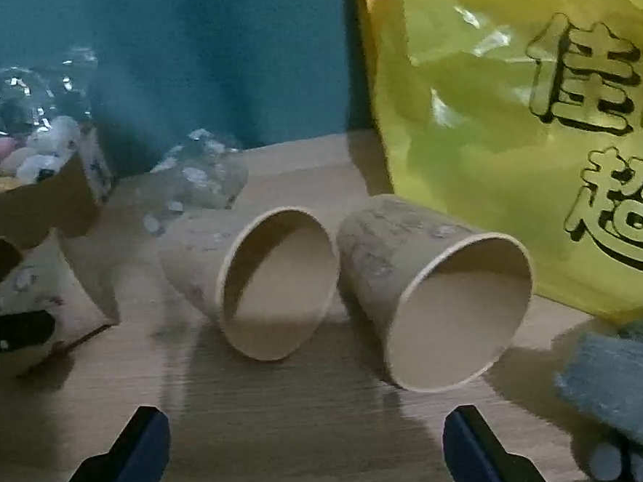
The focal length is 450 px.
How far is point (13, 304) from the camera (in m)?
0.214
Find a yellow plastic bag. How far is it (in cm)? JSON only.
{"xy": [613, 79], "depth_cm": 16.4}
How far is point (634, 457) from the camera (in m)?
0.122
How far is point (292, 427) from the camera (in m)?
0.190
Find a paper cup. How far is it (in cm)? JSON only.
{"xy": [444, 289], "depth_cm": 20.8}
